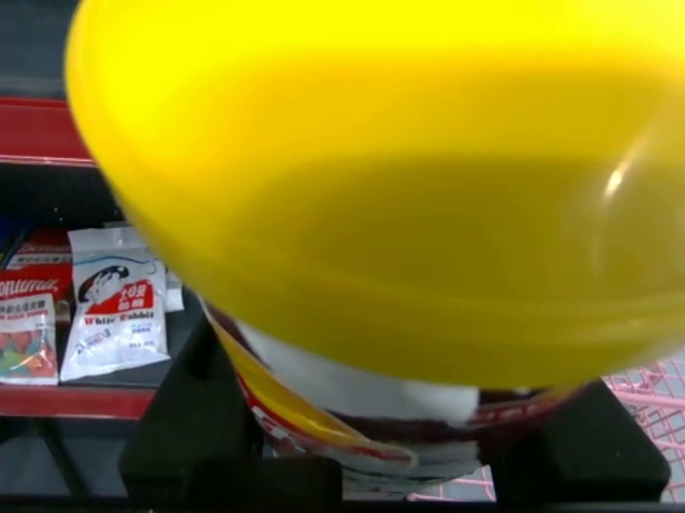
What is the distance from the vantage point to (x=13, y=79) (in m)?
0.286

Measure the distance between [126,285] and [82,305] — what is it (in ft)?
0.199

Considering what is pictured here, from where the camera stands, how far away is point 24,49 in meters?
0.317

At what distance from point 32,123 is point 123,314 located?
384 mm

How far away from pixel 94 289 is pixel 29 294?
8.4cm

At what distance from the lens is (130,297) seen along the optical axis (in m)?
0.624

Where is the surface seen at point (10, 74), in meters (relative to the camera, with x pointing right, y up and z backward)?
(-0.210, 0.115, -0.289)

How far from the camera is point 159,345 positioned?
0.608 meters

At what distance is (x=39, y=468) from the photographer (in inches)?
34.49

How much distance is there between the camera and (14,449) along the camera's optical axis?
2.924 feet

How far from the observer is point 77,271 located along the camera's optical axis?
638 mm

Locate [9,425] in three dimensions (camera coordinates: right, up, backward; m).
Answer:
(-0.663, -0.337, -0.908)

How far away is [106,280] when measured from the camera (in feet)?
2.079

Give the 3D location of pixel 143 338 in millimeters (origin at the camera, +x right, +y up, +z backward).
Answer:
(-262, -108, -606)

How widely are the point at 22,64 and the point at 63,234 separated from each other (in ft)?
1.611

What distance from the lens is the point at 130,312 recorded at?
2.021ft
